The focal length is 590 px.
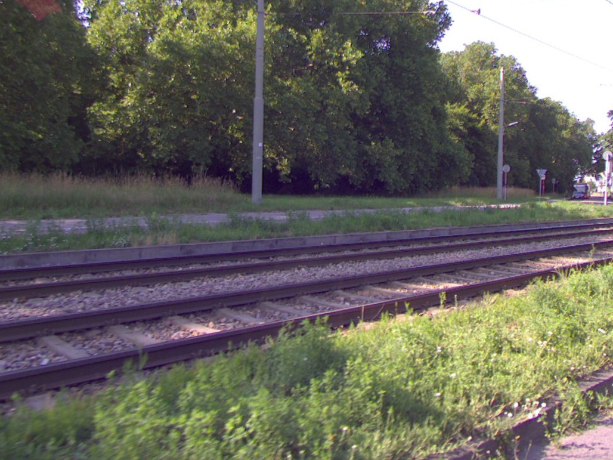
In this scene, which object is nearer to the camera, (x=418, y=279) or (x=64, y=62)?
(x=418, y=279)

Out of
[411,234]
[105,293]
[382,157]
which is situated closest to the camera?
[105,293]

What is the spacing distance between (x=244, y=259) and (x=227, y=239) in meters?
1.45

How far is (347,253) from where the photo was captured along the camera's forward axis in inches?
494

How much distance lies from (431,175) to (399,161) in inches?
355

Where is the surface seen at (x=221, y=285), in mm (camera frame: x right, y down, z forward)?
(-1126, 709, 7942)

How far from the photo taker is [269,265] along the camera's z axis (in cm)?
934

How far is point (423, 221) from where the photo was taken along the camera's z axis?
686 inches

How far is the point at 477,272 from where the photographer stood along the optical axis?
10158 mm

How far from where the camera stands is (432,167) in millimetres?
52553

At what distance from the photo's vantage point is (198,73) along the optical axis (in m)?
35.2

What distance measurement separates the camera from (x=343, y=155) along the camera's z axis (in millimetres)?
40935

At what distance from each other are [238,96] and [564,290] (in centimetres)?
3005

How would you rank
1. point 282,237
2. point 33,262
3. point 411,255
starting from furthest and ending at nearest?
point 282,237, point 411,255, point 33,262

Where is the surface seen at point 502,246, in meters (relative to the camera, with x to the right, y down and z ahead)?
(4.70, 0.38, 14.19)

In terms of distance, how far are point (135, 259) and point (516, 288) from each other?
5.72 m

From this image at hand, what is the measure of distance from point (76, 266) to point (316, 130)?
3071 centimetres

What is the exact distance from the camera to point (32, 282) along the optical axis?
322 inches

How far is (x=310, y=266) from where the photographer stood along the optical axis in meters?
9.88

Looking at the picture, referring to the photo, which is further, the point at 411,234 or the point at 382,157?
the point at 382,157

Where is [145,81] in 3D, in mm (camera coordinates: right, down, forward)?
(-9891, -8800, 35946)

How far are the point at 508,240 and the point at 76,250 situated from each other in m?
10.4

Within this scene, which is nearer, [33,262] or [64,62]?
[33,262]
